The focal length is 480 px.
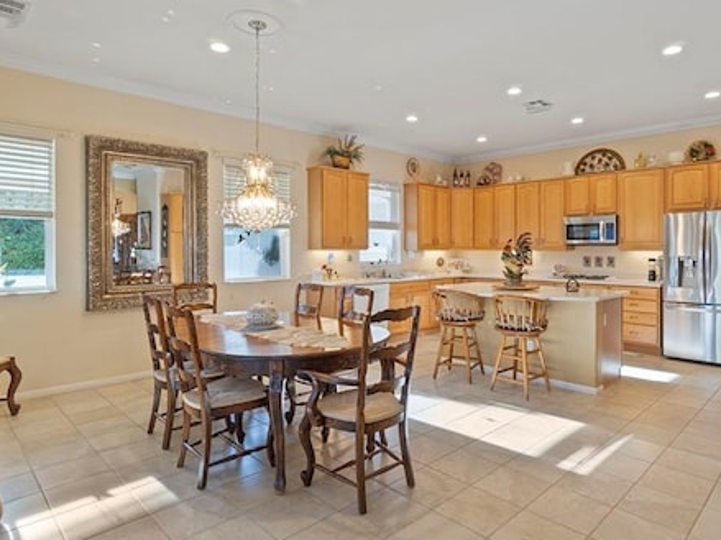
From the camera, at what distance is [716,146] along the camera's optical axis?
5.39 meters

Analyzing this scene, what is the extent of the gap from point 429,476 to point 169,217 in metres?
3.84

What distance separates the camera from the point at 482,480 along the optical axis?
275cm

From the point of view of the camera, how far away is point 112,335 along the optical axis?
4964 mm

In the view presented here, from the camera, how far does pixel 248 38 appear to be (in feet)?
12.1

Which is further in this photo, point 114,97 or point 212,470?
point 114,97

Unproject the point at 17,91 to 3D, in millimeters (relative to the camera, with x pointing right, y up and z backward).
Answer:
(-2881, 1537, -4368)

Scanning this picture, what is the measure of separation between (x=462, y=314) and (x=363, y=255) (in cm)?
283

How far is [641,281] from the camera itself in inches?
227

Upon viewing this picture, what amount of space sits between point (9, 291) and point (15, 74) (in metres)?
1.84

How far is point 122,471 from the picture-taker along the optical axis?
3.10m

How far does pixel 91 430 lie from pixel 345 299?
2.04 meters

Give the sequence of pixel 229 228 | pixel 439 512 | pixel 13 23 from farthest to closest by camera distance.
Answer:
pixel 229 228
pixel 13 23
pixel 439 512

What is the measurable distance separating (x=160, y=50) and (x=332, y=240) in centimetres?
299

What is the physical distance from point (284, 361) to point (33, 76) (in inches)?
145

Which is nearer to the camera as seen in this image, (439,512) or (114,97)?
(439,512)

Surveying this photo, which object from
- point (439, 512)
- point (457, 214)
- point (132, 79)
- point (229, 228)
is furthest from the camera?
point (457, 214)

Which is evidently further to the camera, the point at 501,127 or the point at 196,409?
the point at 501,127

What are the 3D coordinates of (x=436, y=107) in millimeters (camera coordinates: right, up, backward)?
(901, 1907, -5415)

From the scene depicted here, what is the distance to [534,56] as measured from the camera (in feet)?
12.5

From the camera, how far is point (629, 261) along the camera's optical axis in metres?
6.26

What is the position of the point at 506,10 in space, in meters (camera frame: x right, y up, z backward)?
(1.00, 1.77, -3.07)

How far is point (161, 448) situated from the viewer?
3.39 meters
